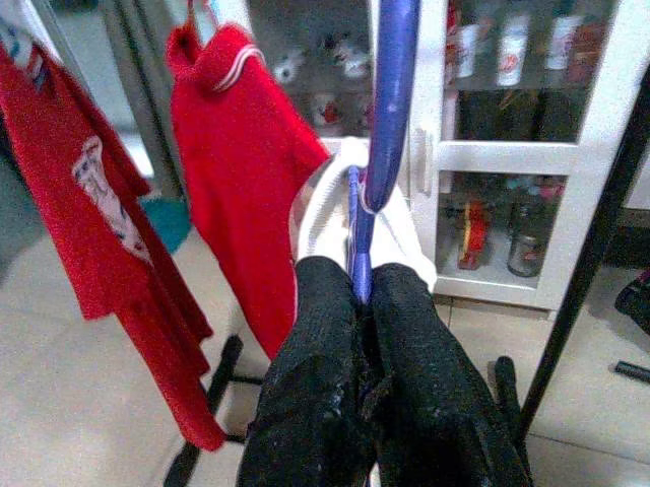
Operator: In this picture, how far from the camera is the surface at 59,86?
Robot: Approximately 19.6 inches
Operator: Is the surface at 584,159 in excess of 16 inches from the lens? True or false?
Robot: True
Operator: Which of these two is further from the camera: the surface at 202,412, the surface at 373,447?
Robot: The surface at 202,412
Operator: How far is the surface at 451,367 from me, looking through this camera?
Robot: Approximately 2.5 inches
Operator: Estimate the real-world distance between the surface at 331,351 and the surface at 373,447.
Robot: Approximately 0.6 inches
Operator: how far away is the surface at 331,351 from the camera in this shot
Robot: Approximately 2.5 inches
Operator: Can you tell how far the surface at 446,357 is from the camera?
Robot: Approximately 2.6 inches
